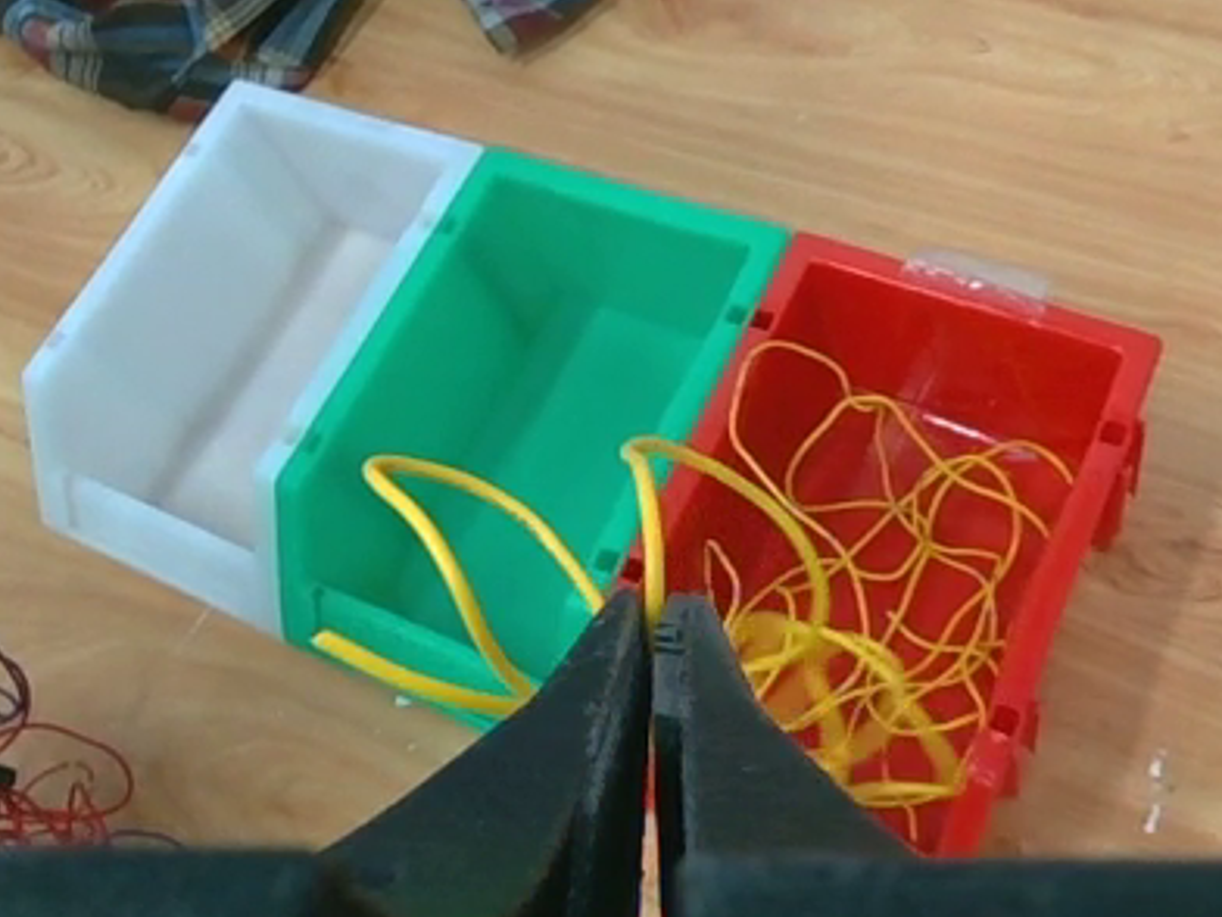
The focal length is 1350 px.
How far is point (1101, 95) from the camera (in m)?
0.525
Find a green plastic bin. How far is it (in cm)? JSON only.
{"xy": [550, 341], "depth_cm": 52.3}
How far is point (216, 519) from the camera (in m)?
0.524
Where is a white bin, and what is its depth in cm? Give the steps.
Position in the image: (191, 357)
Endpoints: (124, 562), (320, 103)
Apparent size = √((320 − 124)² + (562 − 103)²) = 499 px
Actual size ≈ 18.3 cm
Distance from the camera = focal length × actual size ÷ apparent size = 1350 × 18.3 ÷ 499 = 49.5 cm
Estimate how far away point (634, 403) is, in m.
0.505
